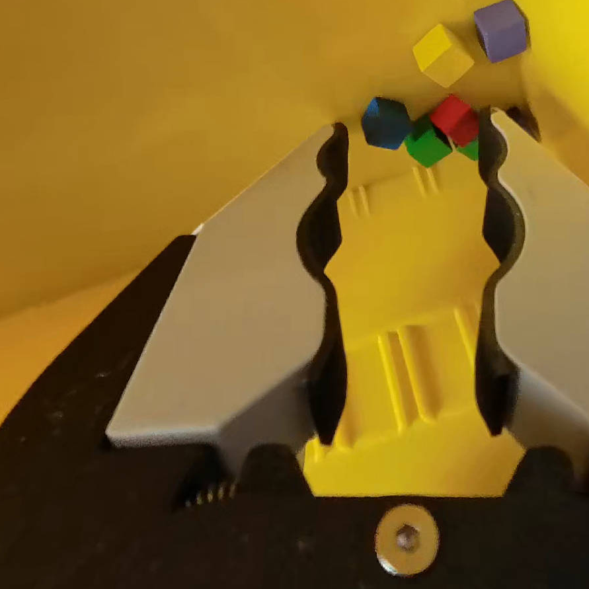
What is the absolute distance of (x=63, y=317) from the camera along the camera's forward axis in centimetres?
20.8

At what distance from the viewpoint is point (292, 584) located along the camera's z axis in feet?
0.181

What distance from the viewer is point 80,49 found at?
0.407ft

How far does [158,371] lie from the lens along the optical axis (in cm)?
8.0

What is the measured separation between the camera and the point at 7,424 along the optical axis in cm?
7.8

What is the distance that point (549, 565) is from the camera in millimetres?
51

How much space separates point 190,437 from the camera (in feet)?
0.237

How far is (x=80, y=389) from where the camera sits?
80 mm
